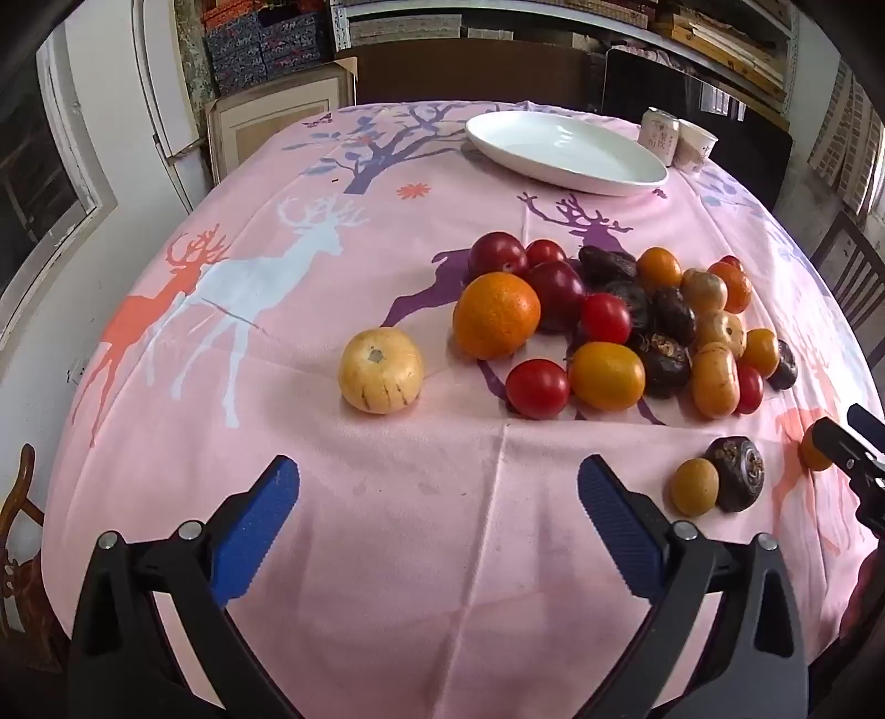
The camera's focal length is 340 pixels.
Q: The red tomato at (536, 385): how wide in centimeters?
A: 3.0
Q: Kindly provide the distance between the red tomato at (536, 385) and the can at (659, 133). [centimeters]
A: 49.7
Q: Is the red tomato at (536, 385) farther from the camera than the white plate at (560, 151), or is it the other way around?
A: white plate
